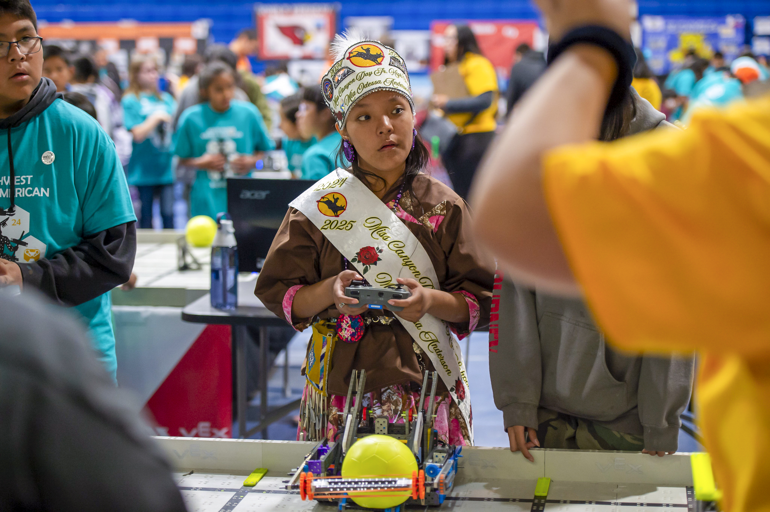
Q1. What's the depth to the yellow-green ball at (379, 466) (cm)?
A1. Around 205.1 cm.

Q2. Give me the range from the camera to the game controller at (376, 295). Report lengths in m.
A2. It's 2.274 m away.

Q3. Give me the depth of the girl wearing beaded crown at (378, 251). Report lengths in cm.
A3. 254.5 cm from the camera.

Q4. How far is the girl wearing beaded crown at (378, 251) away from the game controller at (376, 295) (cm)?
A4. It's about 28.6 cm.

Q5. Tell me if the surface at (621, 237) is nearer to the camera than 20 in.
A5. Nope

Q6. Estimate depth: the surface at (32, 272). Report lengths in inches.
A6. Roughly 99.3 in.

